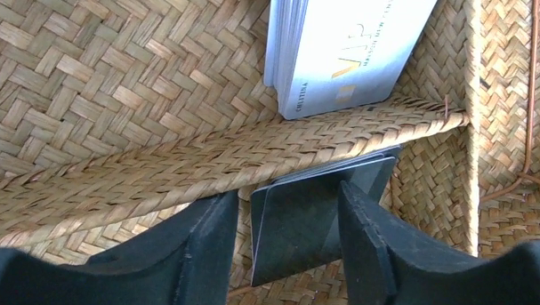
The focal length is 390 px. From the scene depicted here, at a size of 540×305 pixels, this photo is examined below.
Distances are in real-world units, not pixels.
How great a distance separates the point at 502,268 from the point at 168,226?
8.1 centimetres

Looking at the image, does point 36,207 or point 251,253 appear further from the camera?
point 251,253

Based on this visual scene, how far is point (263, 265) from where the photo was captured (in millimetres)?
182

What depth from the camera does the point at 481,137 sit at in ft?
0.723

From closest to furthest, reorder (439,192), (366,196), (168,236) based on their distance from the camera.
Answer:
(168,236), (366,196), (439,192)

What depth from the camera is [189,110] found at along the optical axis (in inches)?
6.61

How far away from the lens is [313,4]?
0.398ft

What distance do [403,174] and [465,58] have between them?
7.6 cm

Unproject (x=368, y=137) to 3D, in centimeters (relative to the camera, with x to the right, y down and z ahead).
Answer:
(3.5, -0.5, 13.5)

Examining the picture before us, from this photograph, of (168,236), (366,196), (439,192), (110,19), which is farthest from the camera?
(439,192)

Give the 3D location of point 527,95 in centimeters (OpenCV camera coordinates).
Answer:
(15.5, -3.4, 22.0)

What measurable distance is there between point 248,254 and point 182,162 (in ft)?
0.227

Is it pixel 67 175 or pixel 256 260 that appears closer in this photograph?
pixel 67 175

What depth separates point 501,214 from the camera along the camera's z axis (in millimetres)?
215

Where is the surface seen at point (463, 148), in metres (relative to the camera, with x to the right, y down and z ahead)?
(0.078, -0.001, 0.149)

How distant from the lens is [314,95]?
6.34 inches

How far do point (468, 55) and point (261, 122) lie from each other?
0.089 m

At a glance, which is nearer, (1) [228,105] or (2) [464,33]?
(2) [464,33]

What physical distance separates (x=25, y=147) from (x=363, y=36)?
136 millimetres

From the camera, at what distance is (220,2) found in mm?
159

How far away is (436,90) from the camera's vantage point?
159mm

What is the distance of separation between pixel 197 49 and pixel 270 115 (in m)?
0.044

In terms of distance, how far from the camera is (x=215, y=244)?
0.102 m
